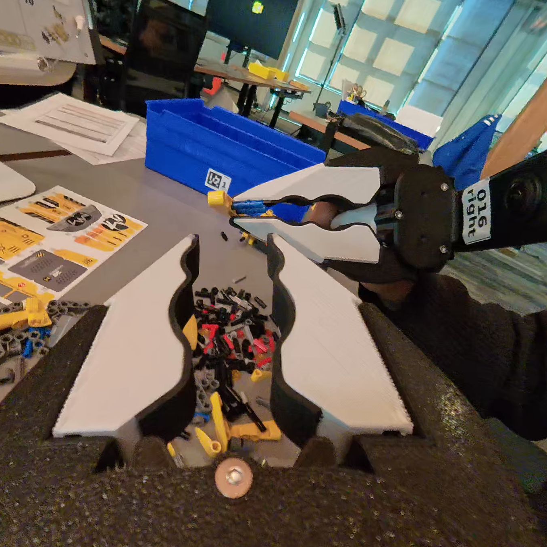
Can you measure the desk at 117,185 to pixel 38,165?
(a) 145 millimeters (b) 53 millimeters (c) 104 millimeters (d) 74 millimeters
c
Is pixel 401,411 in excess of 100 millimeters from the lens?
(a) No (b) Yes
a
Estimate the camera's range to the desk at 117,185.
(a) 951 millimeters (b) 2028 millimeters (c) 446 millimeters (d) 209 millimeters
c
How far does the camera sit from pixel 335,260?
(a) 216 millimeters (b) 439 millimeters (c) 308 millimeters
a
